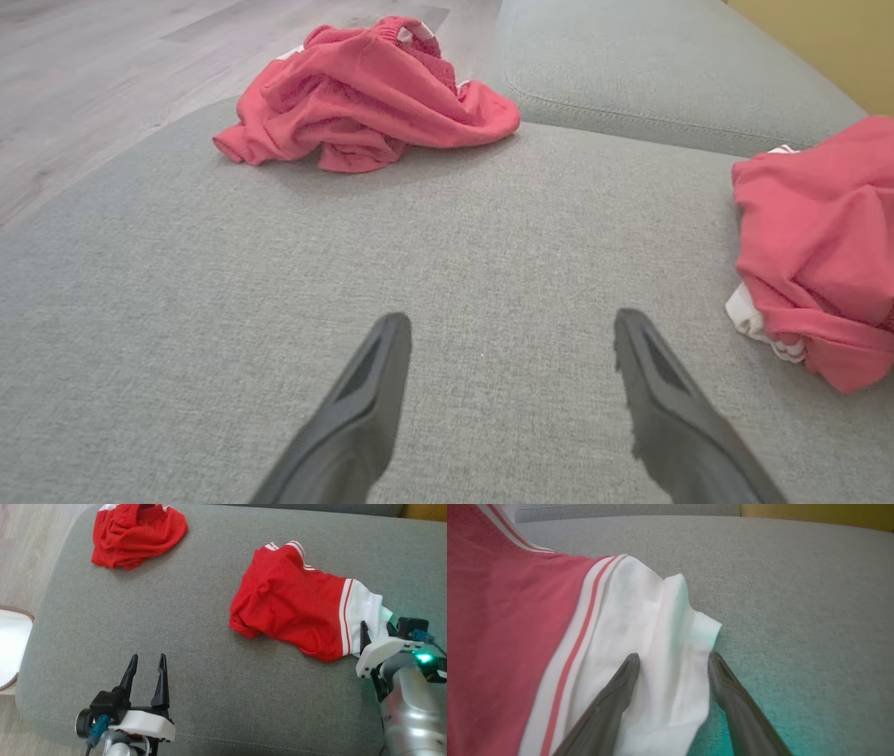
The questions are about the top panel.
farther from camera: the garment near (890, 270) or the spot at pixel (533, 149)? Answer: the spot at pixel (533, 149)
Guess how far the spot at pixel (304, 283) is from the lens. Report lengths in cm. Roughly is fine. Don't use digits. Answer: twenty-five centimetres
Find the distance between the spot at pixel (799, 409) and the camera. Report lengths in cm. Roughly is fine. Don't use digits. Answer: twenty centimetres
farther from camera: the spot at pixel (531, 272) than the spot at pixel (869, 94)? Answer: no
